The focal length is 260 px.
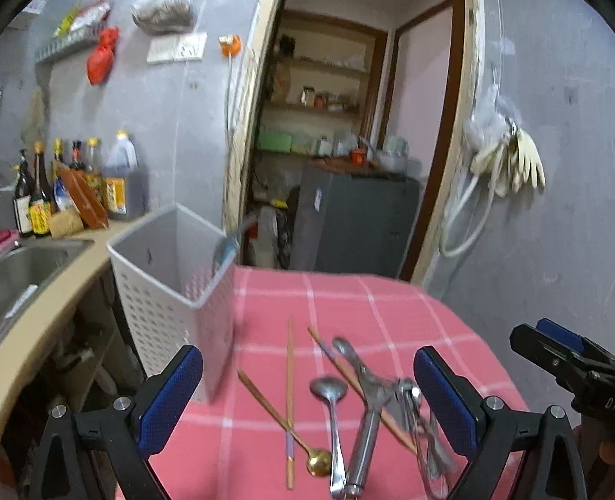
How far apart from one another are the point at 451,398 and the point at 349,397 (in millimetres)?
222

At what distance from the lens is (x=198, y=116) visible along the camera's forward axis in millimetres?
607

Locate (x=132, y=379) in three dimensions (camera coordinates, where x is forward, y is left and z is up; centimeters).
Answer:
(82.1, 74.6, -52.7)

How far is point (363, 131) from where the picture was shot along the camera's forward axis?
1.820 meters

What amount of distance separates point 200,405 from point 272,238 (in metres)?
1.515

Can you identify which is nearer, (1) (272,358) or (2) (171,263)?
(2) (171,263)

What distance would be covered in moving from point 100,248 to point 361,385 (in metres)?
0.571

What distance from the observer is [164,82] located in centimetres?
54.0

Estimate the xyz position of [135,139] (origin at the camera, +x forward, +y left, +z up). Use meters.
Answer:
(0.589, 0.495, 0.335)

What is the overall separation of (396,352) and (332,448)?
16.7 centimetres

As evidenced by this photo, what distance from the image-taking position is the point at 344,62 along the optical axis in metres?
1.625

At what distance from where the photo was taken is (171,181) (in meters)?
0.666

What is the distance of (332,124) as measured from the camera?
6.302ft

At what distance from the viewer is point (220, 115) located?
0.620m

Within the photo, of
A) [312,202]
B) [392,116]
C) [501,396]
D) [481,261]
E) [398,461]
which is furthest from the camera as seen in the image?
[392,116]

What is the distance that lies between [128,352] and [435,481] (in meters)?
1.051

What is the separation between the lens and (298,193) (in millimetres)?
1673

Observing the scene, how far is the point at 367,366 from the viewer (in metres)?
0.295

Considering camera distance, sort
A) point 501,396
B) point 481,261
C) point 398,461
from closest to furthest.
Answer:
point 398,461 → point 501,396 → point 481,261

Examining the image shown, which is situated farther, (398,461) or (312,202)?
(312,202)

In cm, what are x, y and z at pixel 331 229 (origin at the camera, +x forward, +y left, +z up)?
(118.7, -10.6, 9.2)

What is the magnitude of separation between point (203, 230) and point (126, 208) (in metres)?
0.504

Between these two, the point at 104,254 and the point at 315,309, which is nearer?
the point at 315,309
